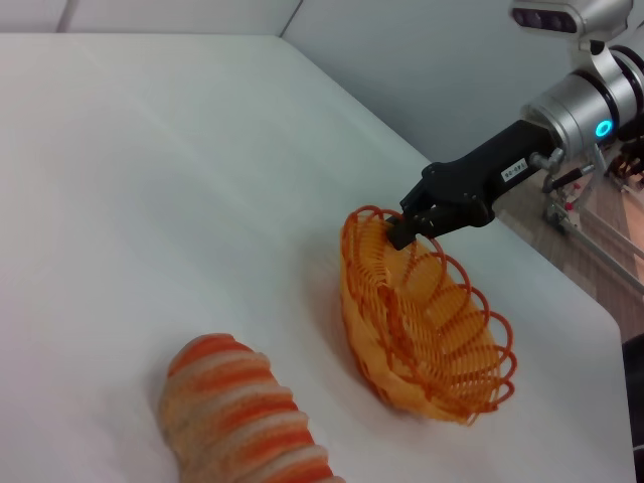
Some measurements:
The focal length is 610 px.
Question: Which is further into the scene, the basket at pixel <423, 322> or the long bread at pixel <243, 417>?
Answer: the basket

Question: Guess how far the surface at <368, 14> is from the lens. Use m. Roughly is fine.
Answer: 0.77 m

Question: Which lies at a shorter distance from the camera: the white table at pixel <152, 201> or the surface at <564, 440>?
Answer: the white table at pixel <152, 201>

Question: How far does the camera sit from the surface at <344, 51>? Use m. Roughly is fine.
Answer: 0.80 m

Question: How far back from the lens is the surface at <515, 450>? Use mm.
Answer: 432 mm

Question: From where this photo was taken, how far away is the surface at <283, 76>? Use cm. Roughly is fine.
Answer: 71 cm

